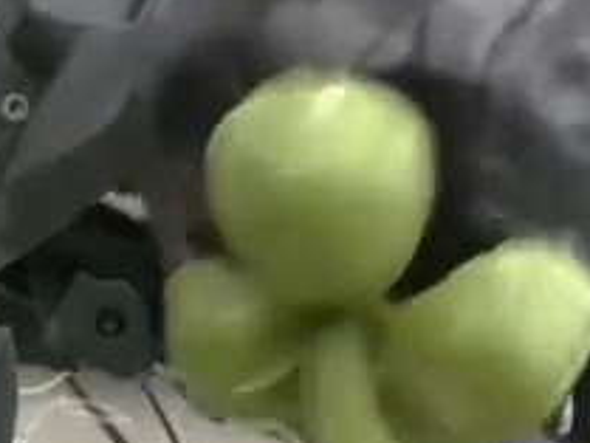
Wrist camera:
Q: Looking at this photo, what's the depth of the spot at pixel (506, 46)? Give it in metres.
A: 0.089
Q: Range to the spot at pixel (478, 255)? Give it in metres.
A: 0.090
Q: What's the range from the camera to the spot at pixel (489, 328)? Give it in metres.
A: 0.085
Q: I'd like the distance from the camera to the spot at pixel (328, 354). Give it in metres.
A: 0.091
